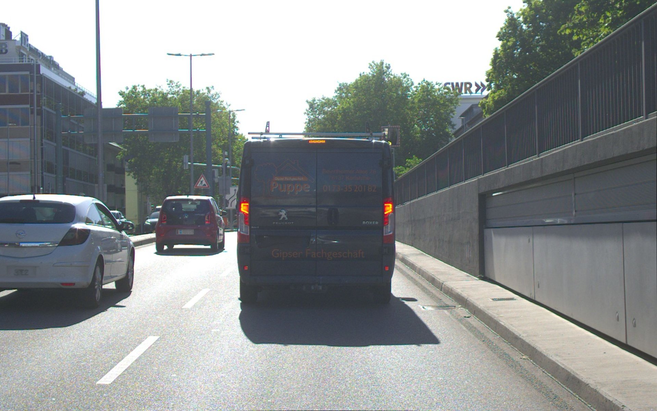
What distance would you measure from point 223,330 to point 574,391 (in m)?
4.87

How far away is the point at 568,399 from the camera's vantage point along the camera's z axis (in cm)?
861

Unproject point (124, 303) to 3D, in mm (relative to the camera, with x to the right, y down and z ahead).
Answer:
(-2691, 1358, 15612)

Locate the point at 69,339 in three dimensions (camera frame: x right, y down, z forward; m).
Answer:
(-2.61, 1.40, 11.93)

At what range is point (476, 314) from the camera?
14.5 meters

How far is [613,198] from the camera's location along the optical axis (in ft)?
34.2

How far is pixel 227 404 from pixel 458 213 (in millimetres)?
13784

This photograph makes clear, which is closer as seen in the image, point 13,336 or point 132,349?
point 132,349

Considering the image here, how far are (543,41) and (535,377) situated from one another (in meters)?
48.3

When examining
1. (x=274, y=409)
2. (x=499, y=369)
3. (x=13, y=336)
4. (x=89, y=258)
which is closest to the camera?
(x=274, y=409)

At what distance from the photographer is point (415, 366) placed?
10.2 m

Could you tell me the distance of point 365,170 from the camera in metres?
14.5

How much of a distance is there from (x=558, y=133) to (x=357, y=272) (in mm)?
2969

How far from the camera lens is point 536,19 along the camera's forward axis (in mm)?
57877

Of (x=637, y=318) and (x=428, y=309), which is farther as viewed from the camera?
(x=428, y=309)

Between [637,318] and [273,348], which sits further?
[273,348]

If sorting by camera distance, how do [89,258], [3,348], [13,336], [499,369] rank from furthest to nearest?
1. [89,258]
2. [13,336]
3. [3,348]
4. [499,369]

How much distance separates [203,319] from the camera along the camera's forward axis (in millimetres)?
13836

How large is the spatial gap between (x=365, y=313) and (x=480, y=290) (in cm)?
224

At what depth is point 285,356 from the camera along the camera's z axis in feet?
35.7

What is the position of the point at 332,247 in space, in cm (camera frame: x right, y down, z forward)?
(8, 57, 1445)

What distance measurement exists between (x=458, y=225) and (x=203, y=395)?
13.6 metres

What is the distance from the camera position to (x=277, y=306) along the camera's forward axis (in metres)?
15.5
